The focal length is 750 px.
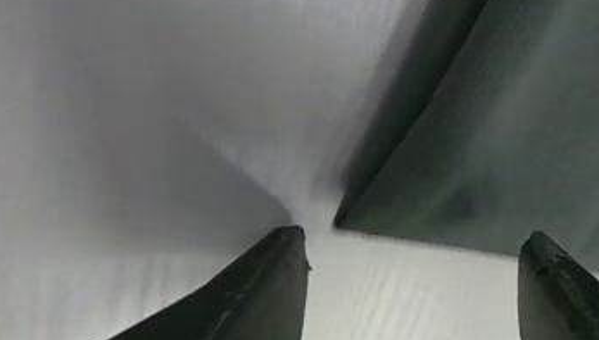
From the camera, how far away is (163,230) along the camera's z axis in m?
0.138

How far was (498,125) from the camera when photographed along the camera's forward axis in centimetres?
15.2

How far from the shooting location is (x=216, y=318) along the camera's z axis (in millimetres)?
100

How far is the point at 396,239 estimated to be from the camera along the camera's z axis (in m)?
0.163

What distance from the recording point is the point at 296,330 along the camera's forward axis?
0.139 metres

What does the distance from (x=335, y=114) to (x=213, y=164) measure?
0.024m

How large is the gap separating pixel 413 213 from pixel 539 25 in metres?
0.047

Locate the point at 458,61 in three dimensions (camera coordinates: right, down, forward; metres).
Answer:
(0.031, -0.021, 0.142)

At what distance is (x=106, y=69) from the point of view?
0.118 meters

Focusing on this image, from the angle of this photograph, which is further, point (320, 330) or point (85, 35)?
point (320, 330)

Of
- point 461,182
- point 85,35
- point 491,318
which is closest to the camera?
point 85,35

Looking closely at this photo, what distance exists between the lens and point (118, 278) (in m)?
0.140

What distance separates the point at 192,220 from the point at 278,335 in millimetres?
29

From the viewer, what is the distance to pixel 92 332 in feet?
0.472

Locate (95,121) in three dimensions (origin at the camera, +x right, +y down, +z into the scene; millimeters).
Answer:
(-31, -8, 122)

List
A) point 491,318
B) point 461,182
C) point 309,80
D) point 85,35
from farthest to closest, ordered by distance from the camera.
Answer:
point 491,318 > point 461,182 > point 309,80 > point 85,35

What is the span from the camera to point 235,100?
130mm

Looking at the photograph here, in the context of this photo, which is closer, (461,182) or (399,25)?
(399,25)

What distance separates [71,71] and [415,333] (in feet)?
0.366

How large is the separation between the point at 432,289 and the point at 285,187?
0.058 m

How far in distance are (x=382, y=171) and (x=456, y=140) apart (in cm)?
1.7

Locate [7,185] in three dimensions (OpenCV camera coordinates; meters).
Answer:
(-0.044, 0.002, 0.121)

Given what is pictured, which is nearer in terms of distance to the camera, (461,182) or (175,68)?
(175,68)
